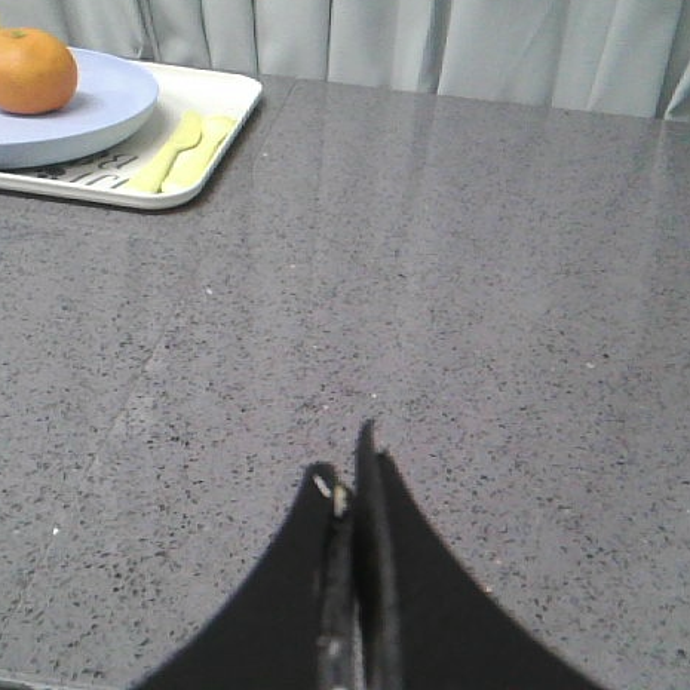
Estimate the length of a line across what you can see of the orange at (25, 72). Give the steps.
Real size ≈ 6.3 cm
Edges: (25, 28), (25, 113)
Size in the image = 113 - 28 = 85 px
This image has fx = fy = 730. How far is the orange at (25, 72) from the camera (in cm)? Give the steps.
Depth = focal length * real size / size in the image = 730 * 6.3 / 85 = 54.1 cm
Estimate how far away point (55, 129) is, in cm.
57.6
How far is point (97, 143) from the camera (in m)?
0.520
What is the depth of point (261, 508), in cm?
29.4
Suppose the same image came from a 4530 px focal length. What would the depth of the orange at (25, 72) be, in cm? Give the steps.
Depth = focal length * real size / size in the image = 4530 * 6.3 / 85 = 335.8 cm
